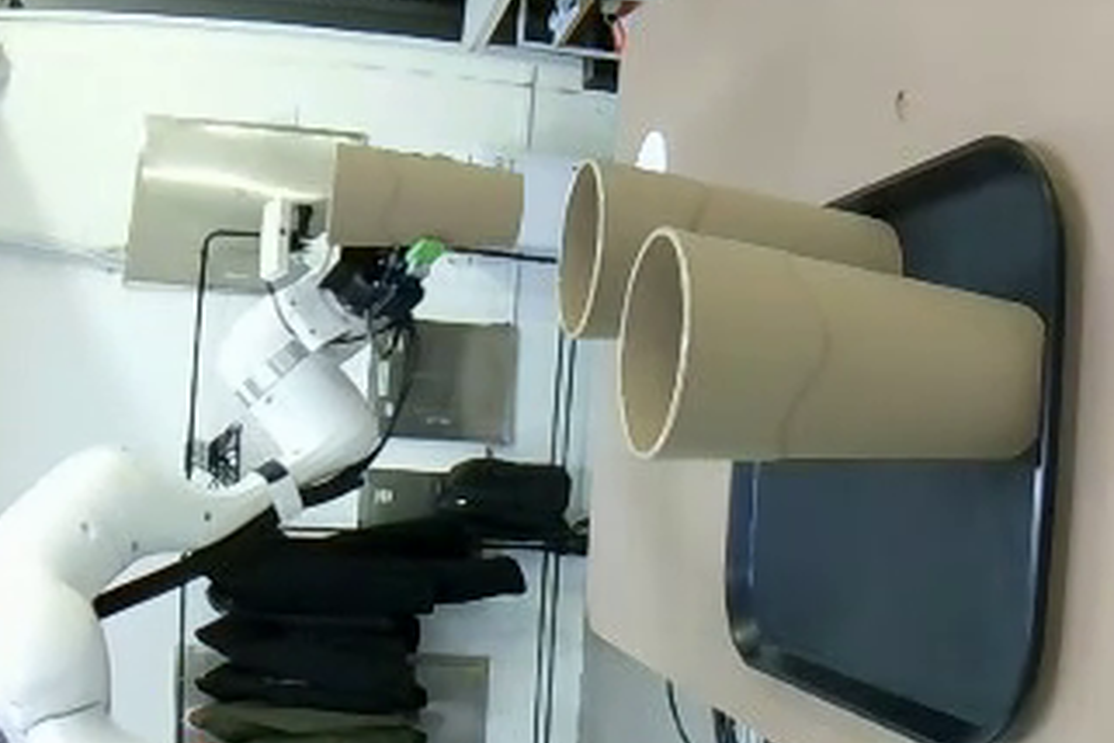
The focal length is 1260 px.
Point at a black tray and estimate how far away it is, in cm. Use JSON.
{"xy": [883, 578], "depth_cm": 61.7}
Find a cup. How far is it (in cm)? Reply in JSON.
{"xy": [761, 352], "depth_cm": 43.2}
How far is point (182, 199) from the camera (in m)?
4.00
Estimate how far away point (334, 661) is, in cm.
386.5
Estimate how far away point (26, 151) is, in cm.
388.2
